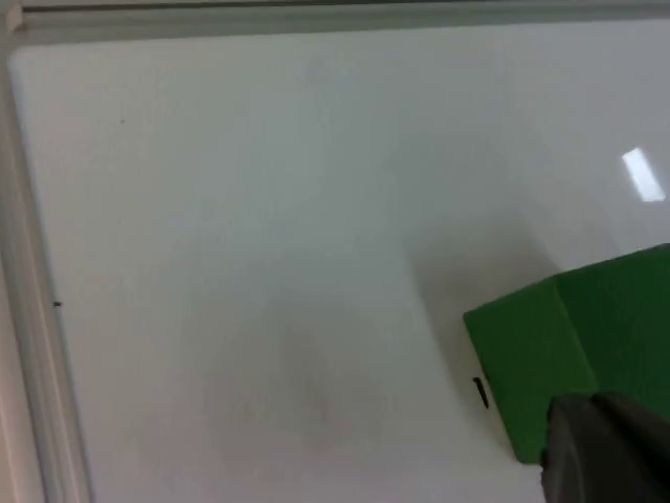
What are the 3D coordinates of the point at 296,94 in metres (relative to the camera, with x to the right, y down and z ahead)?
(-0.015, -0.061, 0.234)

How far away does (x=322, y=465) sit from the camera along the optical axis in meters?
0.194

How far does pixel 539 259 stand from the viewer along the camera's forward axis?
0.798 feet

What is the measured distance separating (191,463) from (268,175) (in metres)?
0.096

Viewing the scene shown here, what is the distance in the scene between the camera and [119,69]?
0.216 metres

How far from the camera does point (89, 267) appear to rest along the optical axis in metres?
0.193

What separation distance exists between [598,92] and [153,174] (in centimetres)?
19.2

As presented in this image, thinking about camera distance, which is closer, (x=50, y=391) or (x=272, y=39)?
(x=50, y=391)

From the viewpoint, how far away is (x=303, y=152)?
22.7 centimetres

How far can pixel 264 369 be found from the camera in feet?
0.651

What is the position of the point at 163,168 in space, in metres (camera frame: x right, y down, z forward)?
(-0.057, -0.031, 0.209)

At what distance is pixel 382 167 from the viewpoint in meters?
0.235

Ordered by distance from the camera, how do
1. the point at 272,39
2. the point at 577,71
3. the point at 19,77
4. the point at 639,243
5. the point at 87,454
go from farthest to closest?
the point at 577,71 → the point at 639,243 → the point at 272,39 → the point at 19,77 → the point at 87,454

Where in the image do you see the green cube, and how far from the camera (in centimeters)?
(581,357), 17.1 centimeters

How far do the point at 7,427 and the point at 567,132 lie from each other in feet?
0.749

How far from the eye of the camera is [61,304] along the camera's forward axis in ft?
0.616

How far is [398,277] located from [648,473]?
0.137 metres
